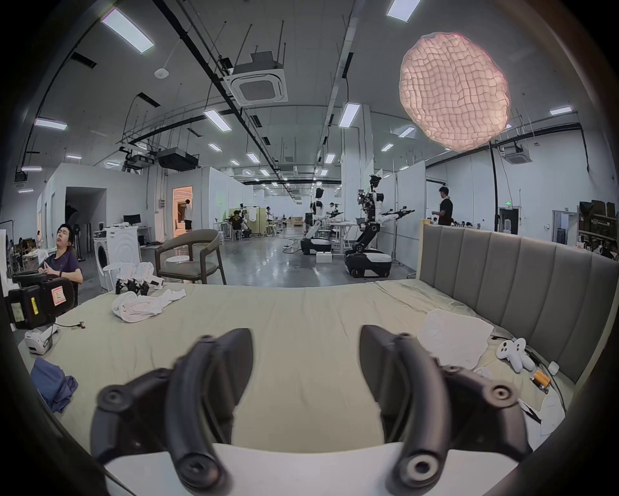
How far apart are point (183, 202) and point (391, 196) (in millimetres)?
7495

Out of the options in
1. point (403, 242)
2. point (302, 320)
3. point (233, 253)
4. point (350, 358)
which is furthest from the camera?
point (233, 253)

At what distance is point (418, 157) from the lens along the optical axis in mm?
6879

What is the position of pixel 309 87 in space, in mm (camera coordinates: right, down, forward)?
(-14, -4840, 4102)

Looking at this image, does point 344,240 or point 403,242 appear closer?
point 403,242

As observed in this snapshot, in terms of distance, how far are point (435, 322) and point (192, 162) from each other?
8057 millimetres

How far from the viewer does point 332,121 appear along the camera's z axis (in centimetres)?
566.7

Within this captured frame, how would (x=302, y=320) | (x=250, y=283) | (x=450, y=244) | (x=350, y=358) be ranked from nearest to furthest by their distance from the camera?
(x=350, y=358)
(x=302, y=320)
(x=450, y=244)
(x=250, y=283)

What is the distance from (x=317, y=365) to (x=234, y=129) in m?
7.48

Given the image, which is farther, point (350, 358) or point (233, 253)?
point (233, 253)

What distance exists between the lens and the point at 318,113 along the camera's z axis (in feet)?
18.23

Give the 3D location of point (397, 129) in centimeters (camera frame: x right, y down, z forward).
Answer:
(342.0, -464.3, 568.8)

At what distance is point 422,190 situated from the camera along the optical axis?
2318 mm

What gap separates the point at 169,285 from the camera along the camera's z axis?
0.92 m

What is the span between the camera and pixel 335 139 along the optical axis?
618.2cm

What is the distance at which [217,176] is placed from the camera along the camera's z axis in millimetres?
6510

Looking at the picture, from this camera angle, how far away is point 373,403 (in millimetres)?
291

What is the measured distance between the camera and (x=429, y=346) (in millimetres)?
400

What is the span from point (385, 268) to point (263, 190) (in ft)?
20.74

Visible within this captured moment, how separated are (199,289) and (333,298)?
741 mm

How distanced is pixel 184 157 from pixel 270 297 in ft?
23.29

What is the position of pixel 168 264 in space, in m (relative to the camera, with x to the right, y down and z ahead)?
(-1.417, 0.161, 1.485)

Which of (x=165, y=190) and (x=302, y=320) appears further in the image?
(x=165, y=190)
